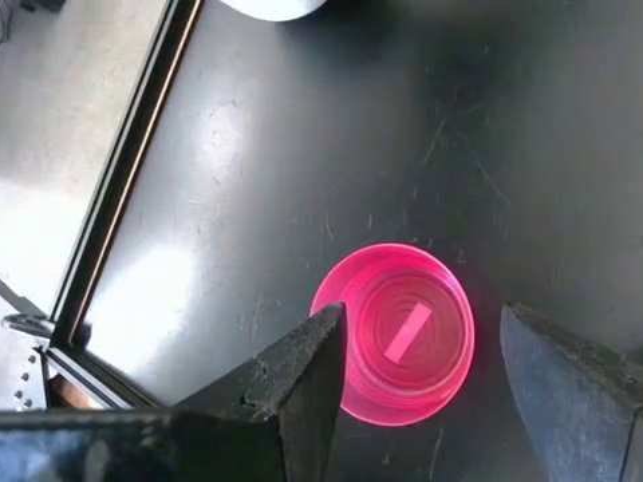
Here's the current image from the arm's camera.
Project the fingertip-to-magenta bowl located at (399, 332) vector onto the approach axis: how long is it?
19 cm.
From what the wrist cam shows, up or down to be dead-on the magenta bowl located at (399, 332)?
Down.
